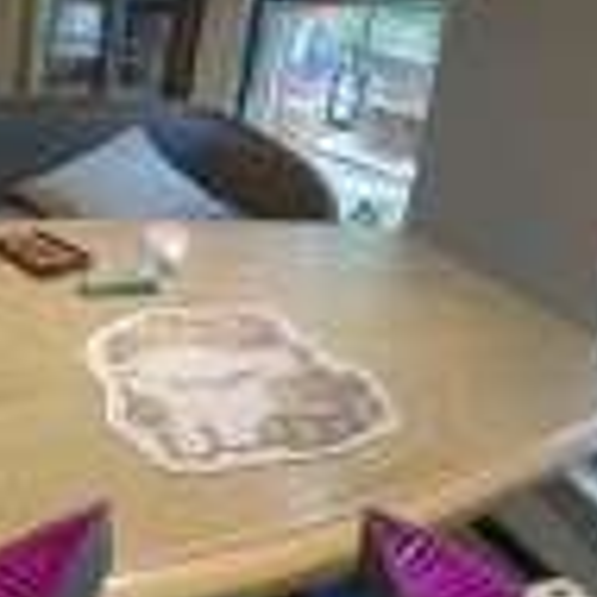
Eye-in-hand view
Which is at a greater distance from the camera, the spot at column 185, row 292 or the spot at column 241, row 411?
the spot at column 185, row 292
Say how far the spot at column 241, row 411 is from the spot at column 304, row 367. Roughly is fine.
103 millimeters
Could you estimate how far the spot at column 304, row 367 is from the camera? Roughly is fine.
519 millimeters
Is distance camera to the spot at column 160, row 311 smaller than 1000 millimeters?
yes
